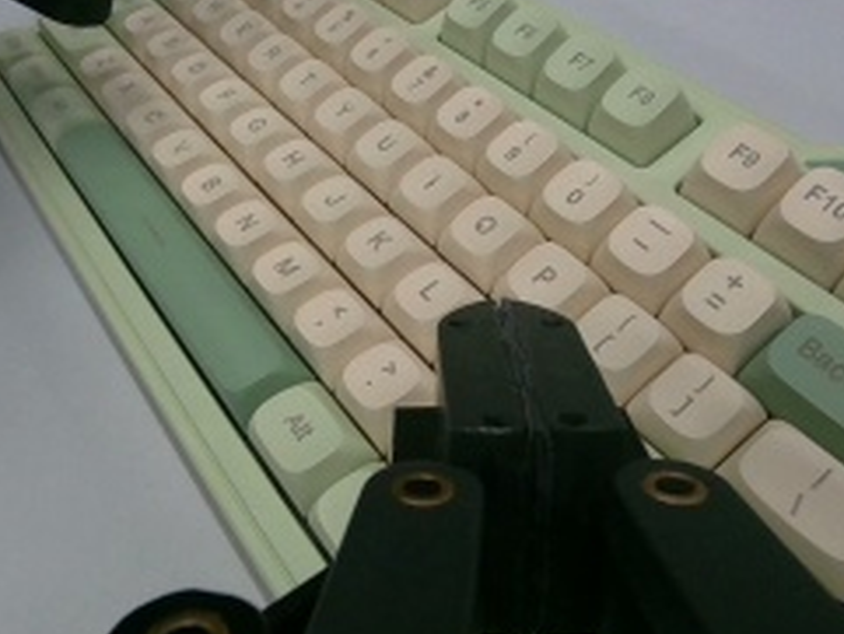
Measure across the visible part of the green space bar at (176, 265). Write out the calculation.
Physical size: about 1.8 cm
Opposite edges: (144, 289), (209, 241)
Apparent size = sqrt((209 - 144)^2 + (289 - 241)^2) = 81 px
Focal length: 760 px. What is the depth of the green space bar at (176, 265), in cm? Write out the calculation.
Depth = focal length * physical size / apparent size = 760 * 1.8 / 81 = 16.9 cm
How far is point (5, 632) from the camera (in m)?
0.159
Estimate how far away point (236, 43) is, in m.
0.222
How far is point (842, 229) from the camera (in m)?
0.138
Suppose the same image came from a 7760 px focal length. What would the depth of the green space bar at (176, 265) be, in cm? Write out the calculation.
Depth = focal length * physical size / apparent size = 7760 * 1.8 / 81 = 172.4 cm
